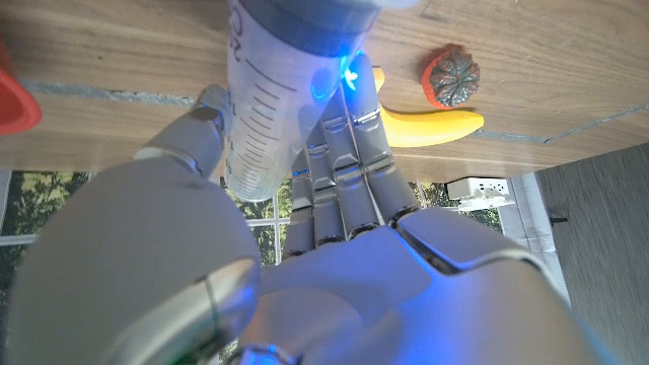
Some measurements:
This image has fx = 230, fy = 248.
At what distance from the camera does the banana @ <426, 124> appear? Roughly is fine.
About 26 cm.
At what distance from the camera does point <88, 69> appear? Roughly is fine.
About 19 cm.
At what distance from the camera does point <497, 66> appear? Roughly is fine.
About 21 cm.
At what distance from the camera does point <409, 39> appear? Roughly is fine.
About 17 cm.
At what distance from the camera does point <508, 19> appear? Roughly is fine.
About 16 cm.
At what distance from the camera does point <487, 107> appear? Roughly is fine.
About 27 cm.
